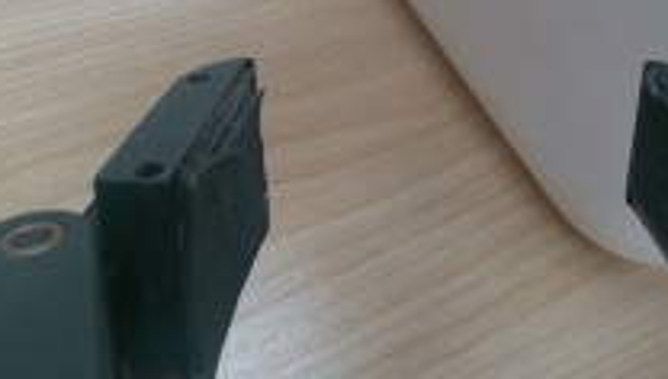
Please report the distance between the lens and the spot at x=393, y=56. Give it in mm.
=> roughly 219 mm
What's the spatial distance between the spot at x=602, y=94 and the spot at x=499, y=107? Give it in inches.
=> roughly 1.5 in
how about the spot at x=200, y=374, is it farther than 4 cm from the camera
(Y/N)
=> Y
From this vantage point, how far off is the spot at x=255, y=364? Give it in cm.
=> roughly 16.7 cm
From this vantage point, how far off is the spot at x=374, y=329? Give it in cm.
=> roughly 17.5 cm
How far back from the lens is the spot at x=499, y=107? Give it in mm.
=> roughly 202 mm
